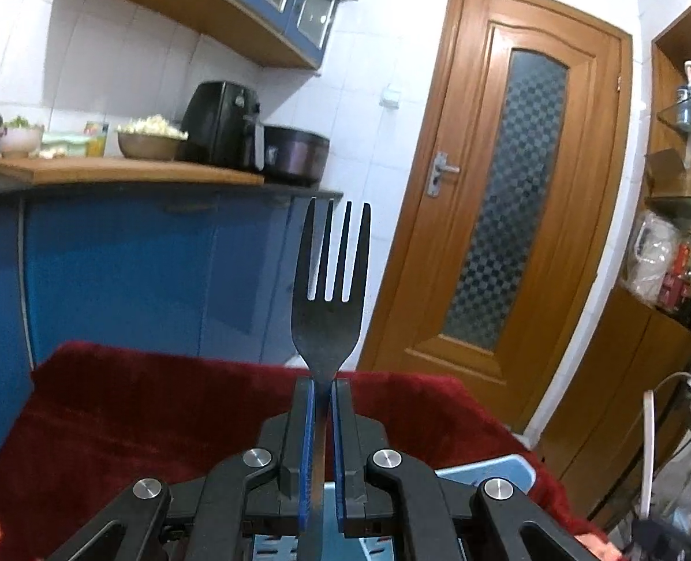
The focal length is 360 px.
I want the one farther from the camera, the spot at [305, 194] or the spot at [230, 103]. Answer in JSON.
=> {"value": "spot at [305, 194]"}
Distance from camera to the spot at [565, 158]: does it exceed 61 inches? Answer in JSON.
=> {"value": false}
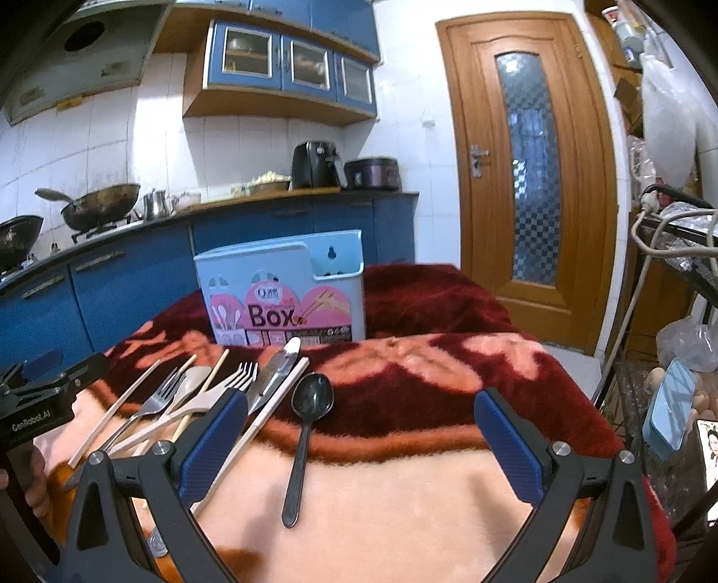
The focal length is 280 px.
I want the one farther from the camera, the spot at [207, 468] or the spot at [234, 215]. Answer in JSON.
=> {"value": "spot at [234, 215]"}
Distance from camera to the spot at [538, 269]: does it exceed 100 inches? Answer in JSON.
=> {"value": false}
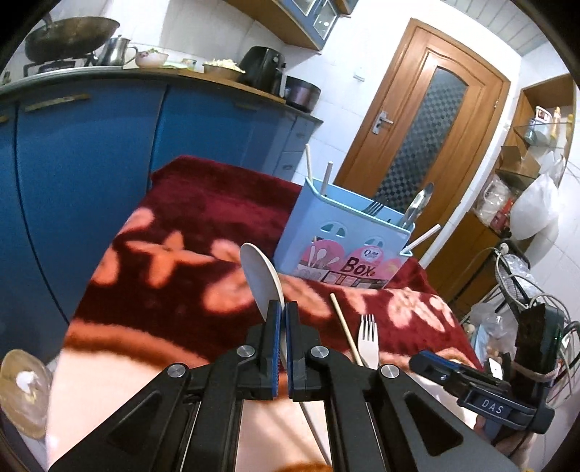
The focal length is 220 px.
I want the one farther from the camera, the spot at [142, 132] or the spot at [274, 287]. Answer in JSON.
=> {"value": "spot at [142, 132]"}
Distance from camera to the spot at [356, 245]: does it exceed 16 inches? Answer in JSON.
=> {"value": false}
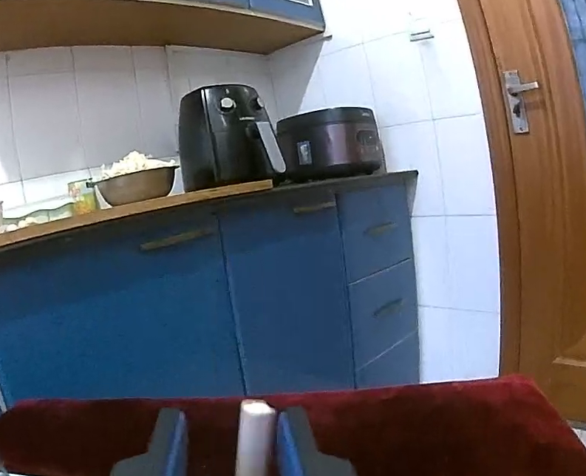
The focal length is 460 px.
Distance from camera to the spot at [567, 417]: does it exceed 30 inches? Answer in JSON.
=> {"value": true}
